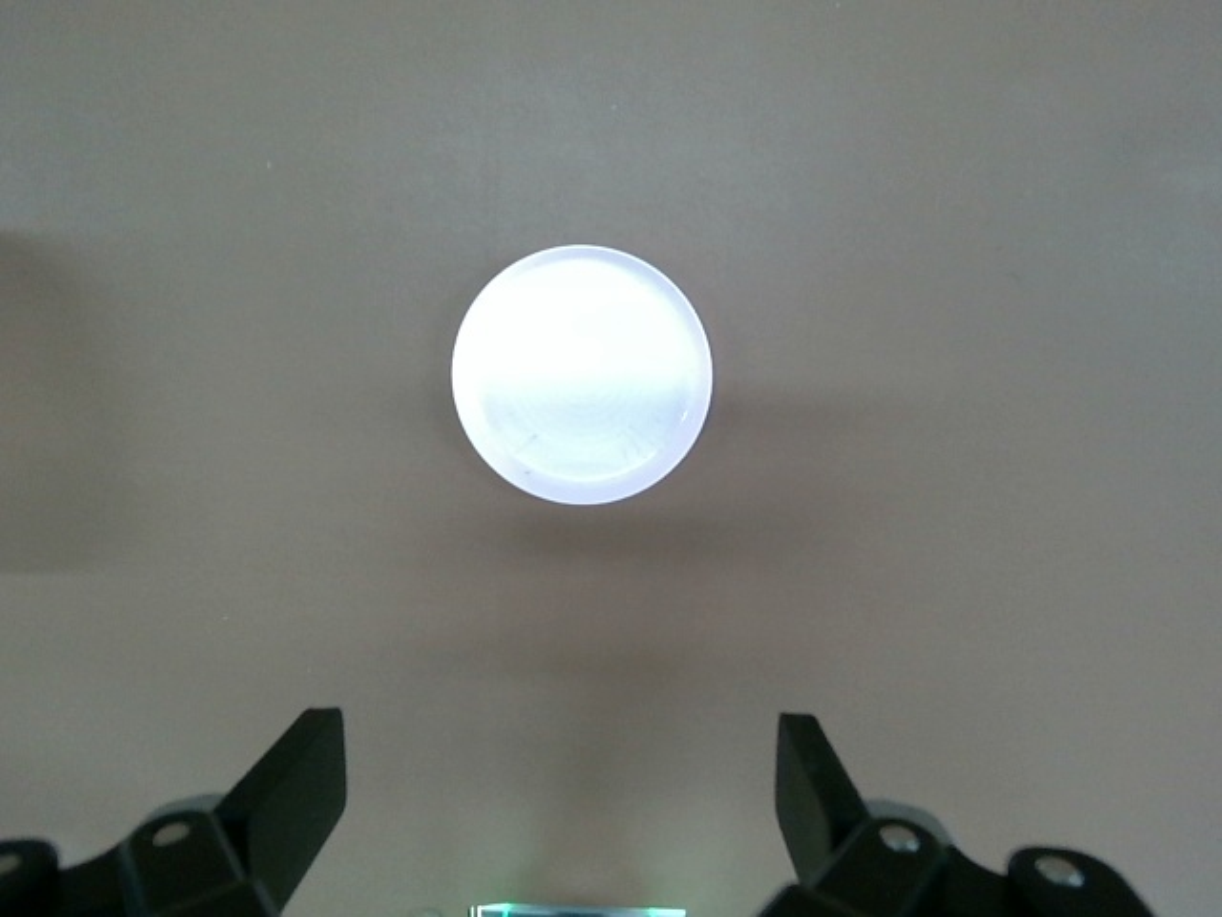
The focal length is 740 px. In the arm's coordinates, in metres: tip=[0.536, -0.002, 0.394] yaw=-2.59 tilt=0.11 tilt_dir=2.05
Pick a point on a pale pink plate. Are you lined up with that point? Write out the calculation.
Pale pink plate: at (583, 373)
Where the gripper would land: (599, 424)
Offset right in the picture ≈ -0.011 m
Offset up in the picture ≈ 0.037 m
Picture right, in the arm's axes = (cos(yaw), sin(yaw)) = (cos(-2.59), sin(-2.59)) = (-0.852, -0.524)
Picture up, in the arm's axes = (-sin(yaw), cos(yaw)) = (0.524, -0.852)
Move = offset right * picture right + offset up * picture up = -0.011 * (-0.852, -0.524) + 0.037 * (0.524, -0.852) = (0.029, -0.026) m
Goal = tip + move = (0.536, -0.002) + (0.029, -0.026) = (0.565, -0.028) m
Length of the move = sqrt(0.029^2 + (-0.026)^2) = 0.039 m
Lined up (within 0.02 m)? 0.039 >= 0.02, so no
